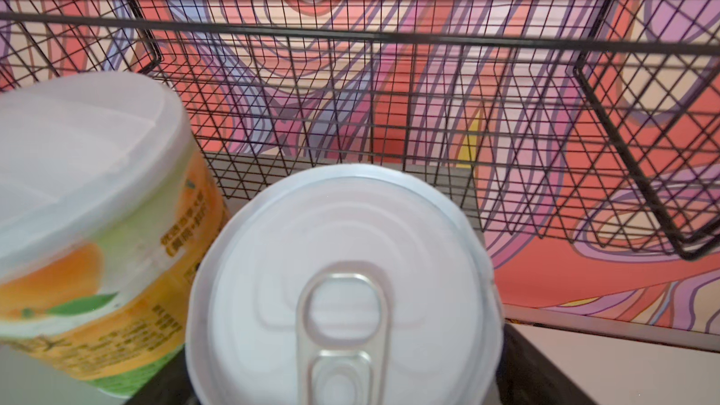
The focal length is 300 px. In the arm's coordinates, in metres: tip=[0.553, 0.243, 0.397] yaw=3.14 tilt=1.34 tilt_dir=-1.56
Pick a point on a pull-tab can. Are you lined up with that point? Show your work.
Pull-tab can: pixel (344, 297)
Where the gripper would land, going straight down: (348, 341)
Offset right in the picture ≈ 0.001 m
Offset up in the picture ≈ -0.002 m
Picture right, in the arm's axes = (cos(yaw), sin(yaw)) = (cos(3.14), sin(3.14)) = (-1.000, 0.002)
Picture up, in the arm's axes = (-sin(yaw), cos(yaw)) = (-0.002, -1.000)
Move = offset right · picture right + offset up · picture up = 0.001 · (-1.000, 0.002) + (-0.002) · (-0.002, -1.000) = (-0.001, 0.002) m
Goal = tip + move = (0.553, 0.243) + (-0.001, 0.002) = (0.552, 0.245) m
Distance to move = √((-0.001)² + 0.002²) = 0.002 m
Lined up (within 0.02 m)? 0.002 < 0.02, so yes
